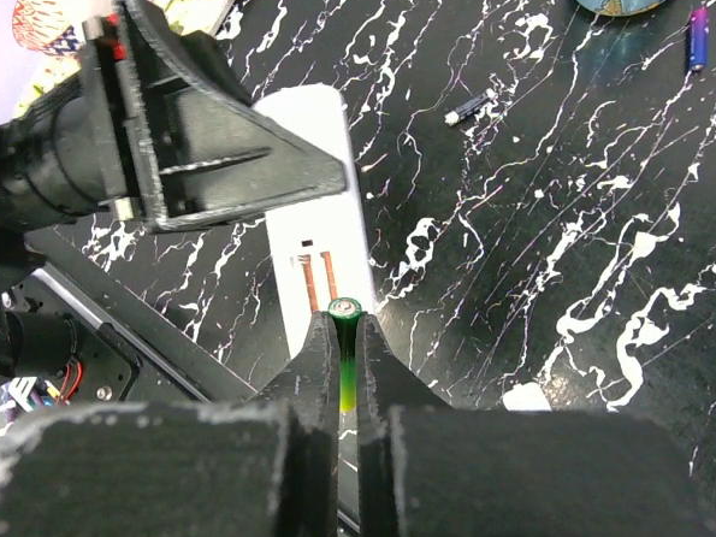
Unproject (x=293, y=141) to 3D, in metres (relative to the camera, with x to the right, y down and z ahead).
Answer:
(-0.027, -0.053, 0.198)

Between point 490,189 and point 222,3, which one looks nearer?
point 490,189

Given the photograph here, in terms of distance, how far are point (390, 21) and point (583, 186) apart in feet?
0.753

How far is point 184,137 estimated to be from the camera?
20.8 centimetres

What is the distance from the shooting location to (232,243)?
443mm

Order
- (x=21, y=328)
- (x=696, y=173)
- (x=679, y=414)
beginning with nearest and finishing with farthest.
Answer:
(x=679, y=414) → (x=696, y=173) → (x=21, y=328)

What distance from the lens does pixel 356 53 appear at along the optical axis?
43.4 centimetres

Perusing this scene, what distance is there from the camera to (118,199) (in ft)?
0.642

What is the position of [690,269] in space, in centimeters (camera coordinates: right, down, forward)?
(22.6, 0.0, 31.8)

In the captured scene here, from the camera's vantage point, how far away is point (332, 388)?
8.8 centimetres

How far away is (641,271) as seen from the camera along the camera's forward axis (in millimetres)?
327

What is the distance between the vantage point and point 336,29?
447 mm

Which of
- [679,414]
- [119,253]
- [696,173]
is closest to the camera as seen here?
[679,414]

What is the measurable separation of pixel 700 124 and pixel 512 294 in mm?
178

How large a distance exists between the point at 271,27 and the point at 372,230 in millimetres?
246

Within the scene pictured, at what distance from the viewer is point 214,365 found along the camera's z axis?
42.9 centimetres

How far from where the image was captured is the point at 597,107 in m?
0.356

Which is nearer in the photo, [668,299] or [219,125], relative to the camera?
[219,125]

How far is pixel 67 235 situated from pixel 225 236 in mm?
210

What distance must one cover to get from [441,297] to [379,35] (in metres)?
0.248

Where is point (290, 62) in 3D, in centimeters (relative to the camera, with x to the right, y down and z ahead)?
(-6.6, -20.2, 45.7)

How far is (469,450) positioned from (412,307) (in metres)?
0.346

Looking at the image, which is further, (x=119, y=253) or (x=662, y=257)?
(x=119, y=253)
